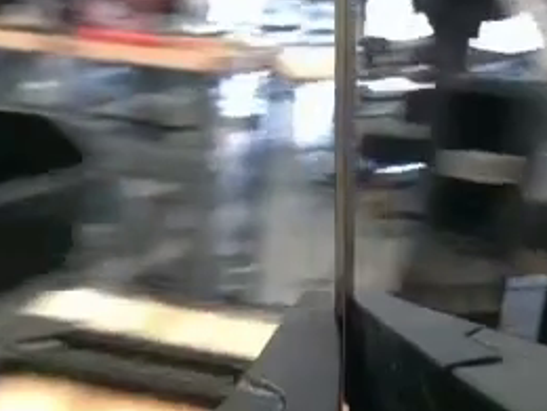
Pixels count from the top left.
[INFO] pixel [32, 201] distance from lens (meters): 0.2
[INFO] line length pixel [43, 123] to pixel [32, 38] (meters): 2.1
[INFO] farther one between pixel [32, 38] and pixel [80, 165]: pixel [32, 38]
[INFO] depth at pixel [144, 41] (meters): 2.1
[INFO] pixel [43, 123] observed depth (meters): 0.3
